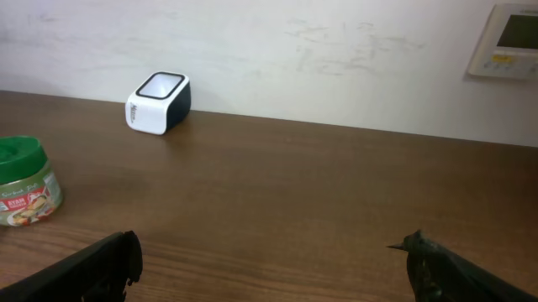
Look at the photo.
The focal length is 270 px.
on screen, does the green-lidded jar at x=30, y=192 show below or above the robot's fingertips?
above
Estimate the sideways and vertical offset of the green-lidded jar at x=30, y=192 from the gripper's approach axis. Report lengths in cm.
left by 25.9cm; down by 9.4cm
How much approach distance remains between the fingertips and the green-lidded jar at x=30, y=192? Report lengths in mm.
~176mm
